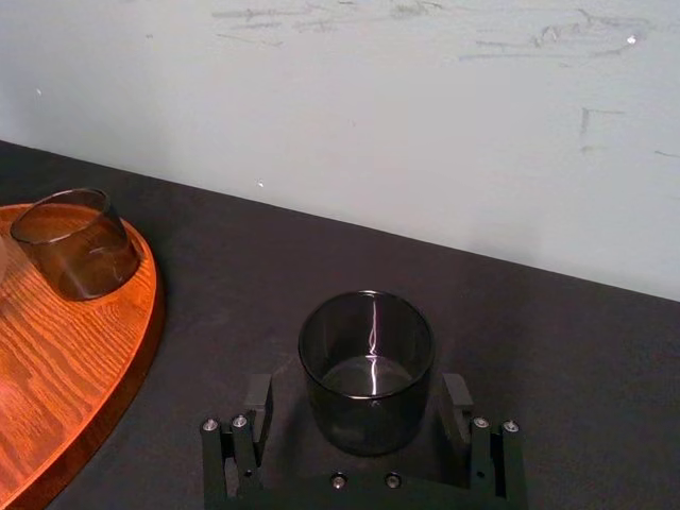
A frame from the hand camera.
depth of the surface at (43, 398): 25.6 centimetres
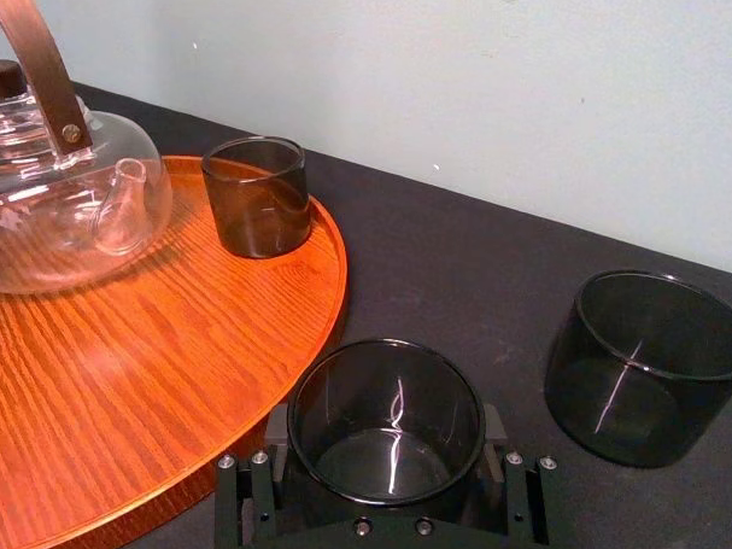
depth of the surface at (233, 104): 52.0 centimetres
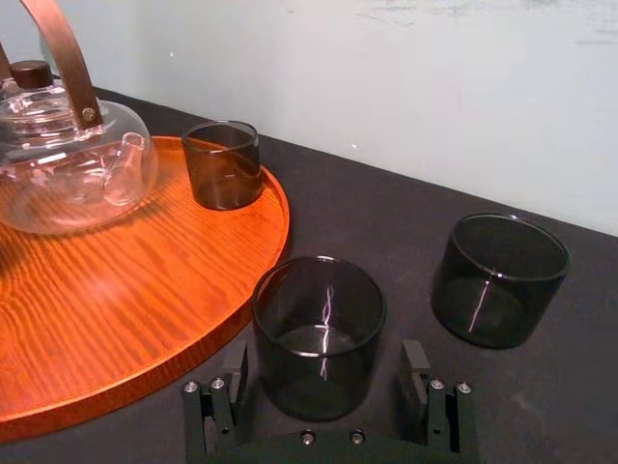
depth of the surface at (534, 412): 19.9 centimetres
